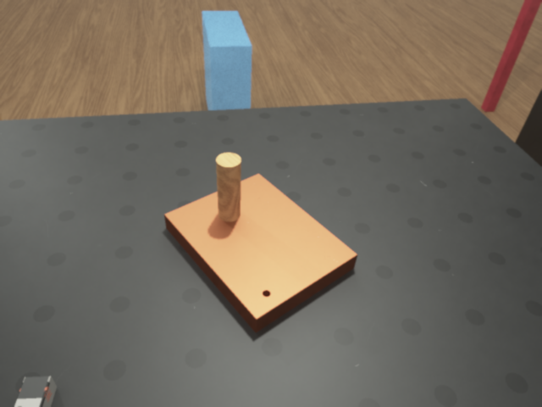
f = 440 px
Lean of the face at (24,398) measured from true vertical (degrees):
90
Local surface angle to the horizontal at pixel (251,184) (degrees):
0
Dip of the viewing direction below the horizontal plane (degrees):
41
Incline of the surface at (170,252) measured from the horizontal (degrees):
0
